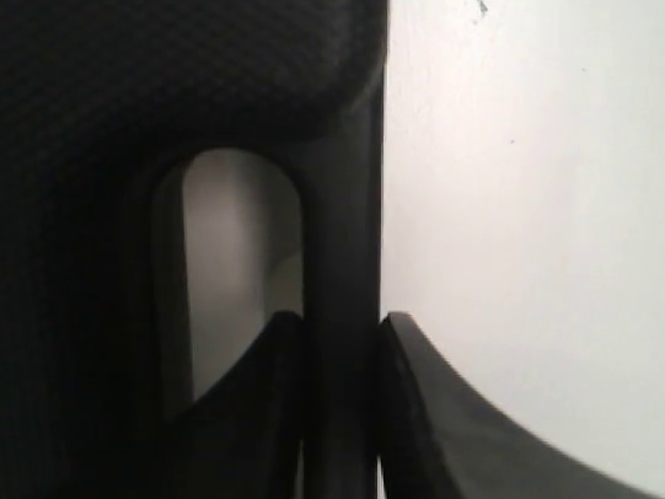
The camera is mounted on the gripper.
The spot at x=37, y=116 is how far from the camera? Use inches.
3.2 inches
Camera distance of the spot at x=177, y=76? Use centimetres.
8.1 centimetres
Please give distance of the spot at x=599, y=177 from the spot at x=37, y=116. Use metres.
0.121 metres
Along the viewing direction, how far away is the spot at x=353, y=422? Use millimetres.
103 millimetres
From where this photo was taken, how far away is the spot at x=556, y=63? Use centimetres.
13.6 centimetres
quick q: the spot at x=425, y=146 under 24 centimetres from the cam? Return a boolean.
true
